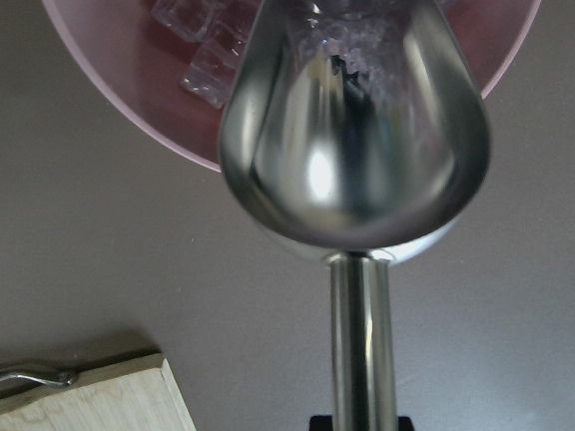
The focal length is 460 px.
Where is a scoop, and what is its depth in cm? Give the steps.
Location: (353, 136)
Edges: (219, 148), (449, 226)
Apparent span = sqrt((449 - 219)^2 + (226 - 148)^2) = 243 px
Real span ≈ 7.0 cm
Distance from the camera = focal length * real span / apparent span = 460 * 7.0 / 243 = 13.3 cm
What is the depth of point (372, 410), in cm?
9.8
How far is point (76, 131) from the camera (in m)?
0.269
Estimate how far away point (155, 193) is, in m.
0.290
